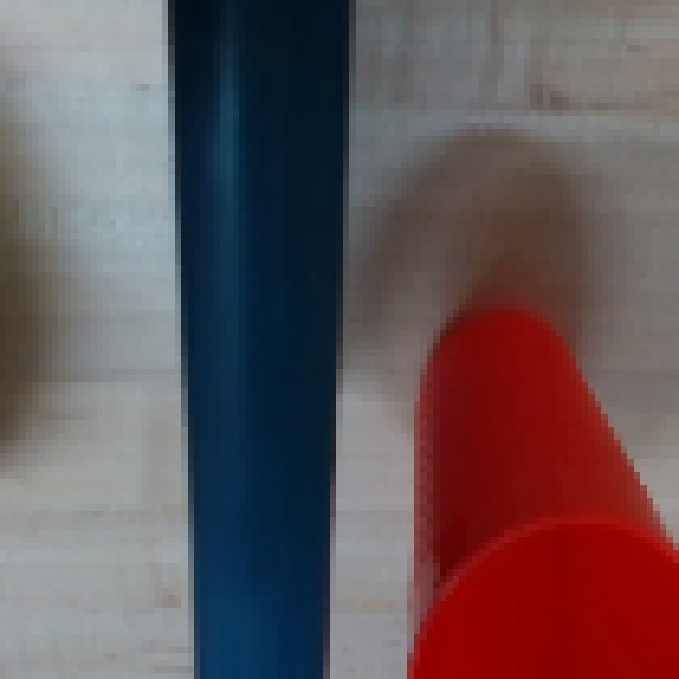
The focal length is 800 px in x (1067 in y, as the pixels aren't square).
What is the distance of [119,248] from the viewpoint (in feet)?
0.752

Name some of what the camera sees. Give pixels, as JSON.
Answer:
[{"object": "red cup", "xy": [546, 539]}]

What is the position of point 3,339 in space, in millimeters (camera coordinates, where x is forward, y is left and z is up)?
(240, 101, 0)

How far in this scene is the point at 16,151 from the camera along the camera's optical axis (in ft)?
0.716

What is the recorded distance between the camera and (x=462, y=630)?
0.682 feet

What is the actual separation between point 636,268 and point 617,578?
0.066 meters

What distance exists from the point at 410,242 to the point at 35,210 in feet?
0.347

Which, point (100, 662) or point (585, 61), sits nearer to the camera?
point (585, 61)

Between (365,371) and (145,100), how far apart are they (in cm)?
8.6

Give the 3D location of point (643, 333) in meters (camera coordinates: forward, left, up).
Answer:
(0.237, -0.089, 0.001)

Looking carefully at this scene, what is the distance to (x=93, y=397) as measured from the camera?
0.815ft

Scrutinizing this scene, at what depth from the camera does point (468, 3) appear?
0.201 metres

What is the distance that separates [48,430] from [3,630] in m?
0.070

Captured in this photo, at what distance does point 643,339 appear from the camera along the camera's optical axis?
0.781 ft

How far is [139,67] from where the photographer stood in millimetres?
209

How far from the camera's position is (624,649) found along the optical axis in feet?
0.665
